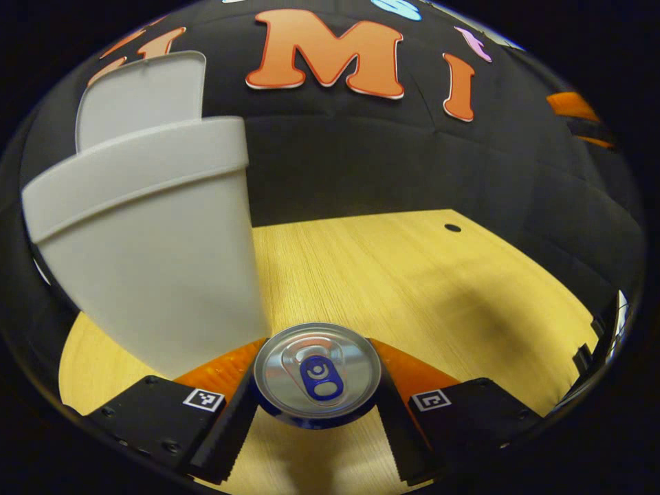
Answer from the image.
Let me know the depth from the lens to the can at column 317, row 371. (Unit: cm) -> about 9.8 cm
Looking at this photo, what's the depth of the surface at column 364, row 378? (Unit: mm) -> about 95 mm
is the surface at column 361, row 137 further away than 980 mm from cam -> no
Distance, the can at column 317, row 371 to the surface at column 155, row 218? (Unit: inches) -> about 6.2 in
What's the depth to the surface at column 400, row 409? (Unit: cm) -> about 6.2 cm
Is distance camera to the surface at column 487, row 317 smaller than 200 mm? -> no
